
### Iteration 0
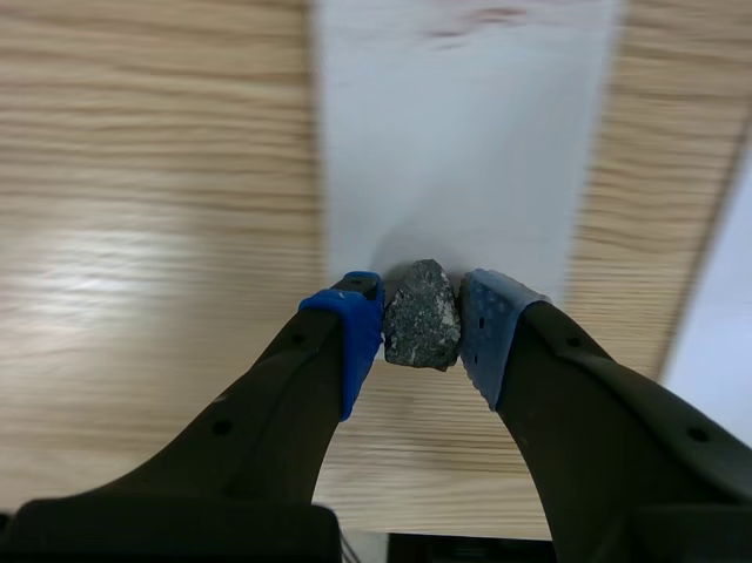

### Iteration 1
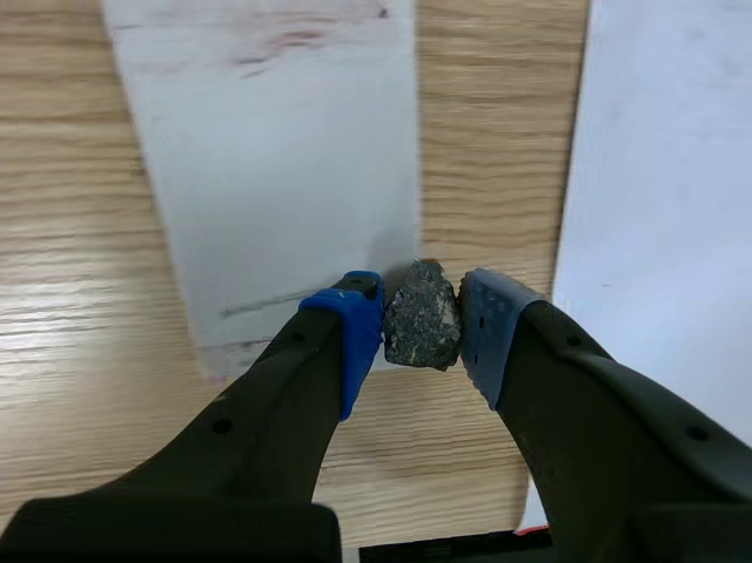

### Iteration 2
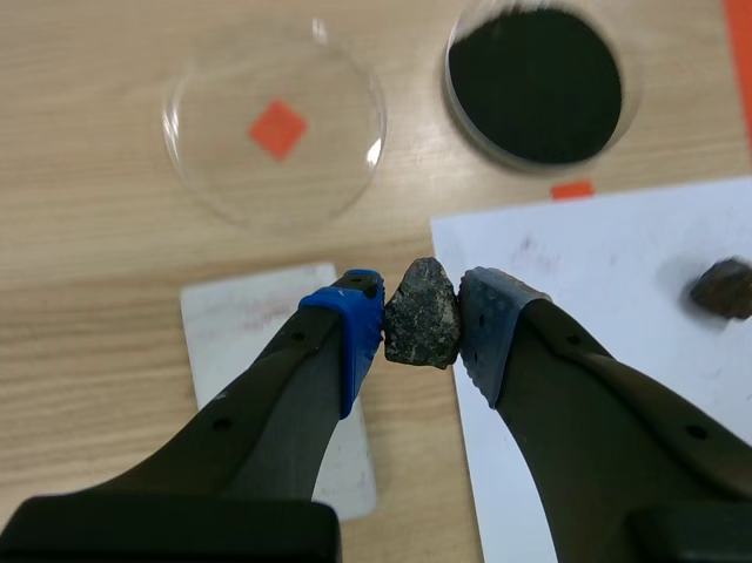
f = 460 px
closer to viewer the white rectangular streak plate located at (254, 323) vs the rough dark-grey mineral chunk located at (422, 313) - the rough dark-grey mineral chunk
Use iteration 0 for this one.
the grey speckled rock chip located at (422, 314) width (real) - 2.1cm
